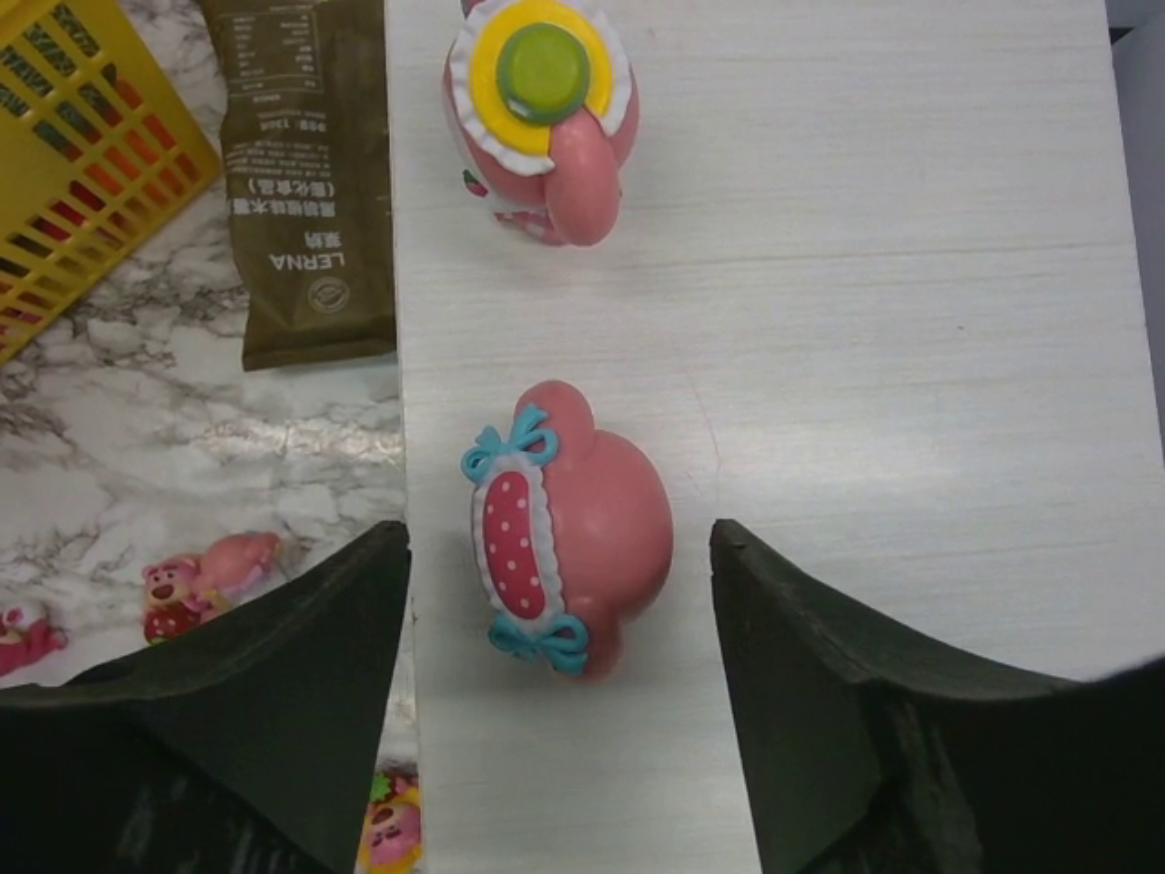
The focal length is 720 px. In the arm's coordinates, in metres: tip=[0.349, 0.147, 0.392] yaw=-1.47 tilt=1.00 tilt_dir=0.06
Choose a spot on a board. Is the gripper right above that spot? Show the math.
Board: at (874, 274)
Going straight down, the gripper lands at: (558, 535)
Gap right in the image ≈ 0.084 m
Gap up in the image ≈ 0.067 m
Image right, in the arm's axes = (cos(yaw), sin(yaw)) = (cos(-1.47), sin(-1.47)) = (0.101, -0.995)
Image up, in the arm's axes = (-sin(yaw), cos(yaw)) = (0.995, 0.101)
Move = gap right · image right + gap up · image up = 0.084 · (0.101, -0.995) + 0.067 · (0.995, 0.101) = (0.075, -0.077) m
New position = tip + move = (0.349, 0.147) + (0.075, -0.077) = (0.424, 0.070) m
Length of the move = √(0.075² + (-0.077)²) = 0.107 m
Lined up (within 0.02 m)? 0.107 ≥ 0.02, so no
